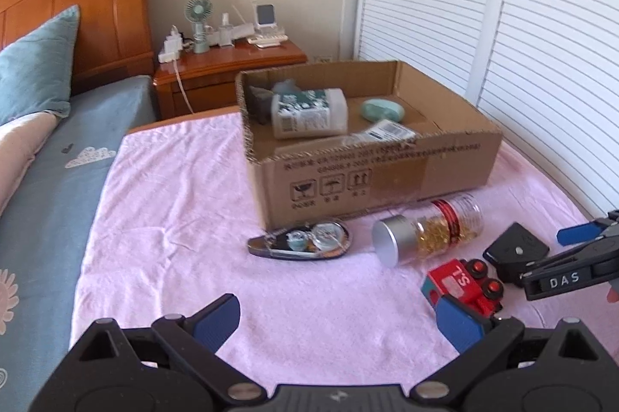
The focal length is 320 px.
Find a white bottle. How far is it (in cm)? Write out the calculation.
Position in the image: (308, 113)
Endpoints: (271, 117), (347, 111)
Size in the image = √((347 - 271)² + (117 - 111)²) = 76 px
Actual size ≈ 8.4 cm
Depth = focal length × actual size / size in the image = 320 × 8.4 / 76 = 35.4 cm
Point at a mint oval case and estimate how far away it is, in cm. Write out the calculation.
Position in the image: (383, 111)
Endpoints: (360, 110), (404, 110)
Size in the image = 404 - 360 = 44 px
Actual size ≈ 5.8 cm
Depth = focal length × actual size / size in the image = 320 × 5.8 / 44 = 42.2 cm
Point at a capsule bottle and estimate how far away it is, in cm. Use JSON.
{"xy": [428, 230], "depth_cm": 24.0}
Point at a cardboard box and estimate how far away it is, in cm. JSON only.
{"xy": [376, 175], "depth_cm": 27.1}
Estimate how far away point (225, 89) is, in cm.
86.4
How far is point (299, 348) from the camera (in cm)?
20.7
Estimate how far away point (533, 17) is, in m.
0.451
